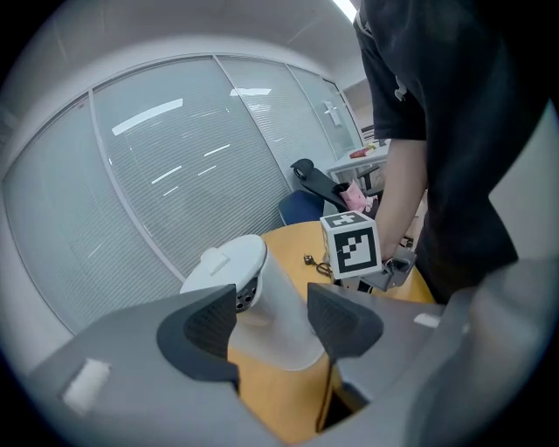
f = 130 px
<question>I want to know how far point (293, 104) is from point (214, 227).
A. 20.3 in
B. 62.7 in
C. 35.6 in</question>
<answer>B</answer>
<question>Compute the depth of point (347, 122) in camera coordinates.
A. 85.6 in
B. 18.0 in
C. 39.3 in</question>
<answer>A</answer>
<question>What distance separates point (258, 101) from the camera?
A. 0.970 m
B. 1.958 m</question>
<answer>A</answer>
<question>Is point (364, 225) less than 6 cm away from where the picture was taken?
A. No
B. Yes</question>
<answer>A</answer>
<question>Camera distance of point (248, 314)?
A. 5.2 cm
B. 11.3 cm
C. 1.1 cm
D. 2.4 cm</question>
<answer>B</answer>
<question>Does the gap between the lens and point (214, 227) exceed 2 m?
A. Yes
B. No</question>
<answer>B</answer>
